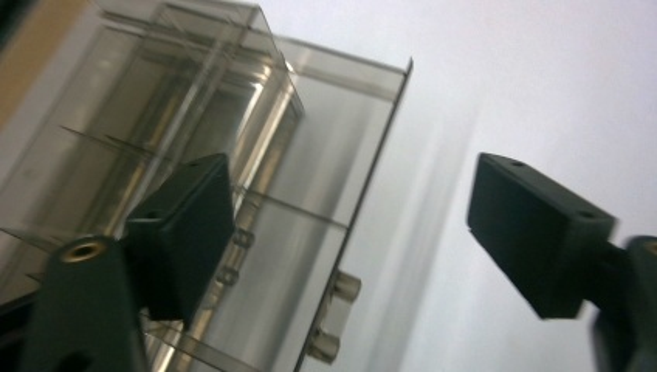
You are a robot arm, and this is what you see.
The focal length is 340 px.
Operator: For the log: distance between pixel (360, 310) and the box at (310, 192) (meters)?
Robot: 0.085 meters
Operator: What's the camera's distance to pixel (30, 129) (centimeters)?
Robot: 30.0 centimeters
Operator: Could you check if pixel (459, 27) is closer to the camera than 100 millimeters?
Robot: nope
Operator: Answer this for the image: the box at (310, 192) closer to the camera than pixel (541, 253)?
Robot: nope
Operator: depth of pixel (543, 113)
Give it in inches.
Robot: 9.1 inches
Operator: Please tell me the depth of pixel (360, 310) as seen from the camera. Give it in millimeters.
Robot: 213 millimeters
